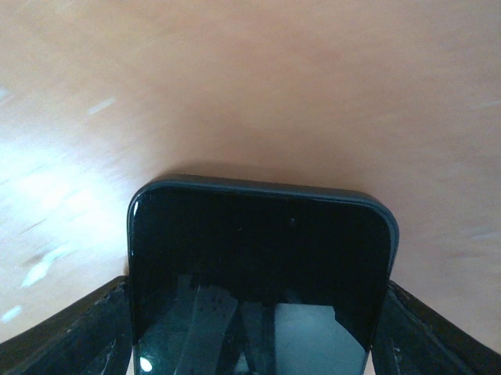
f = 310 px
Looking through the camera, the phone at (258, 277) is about 82 mm away.
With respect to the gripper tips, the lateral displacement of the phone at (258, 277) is 1 mm right.
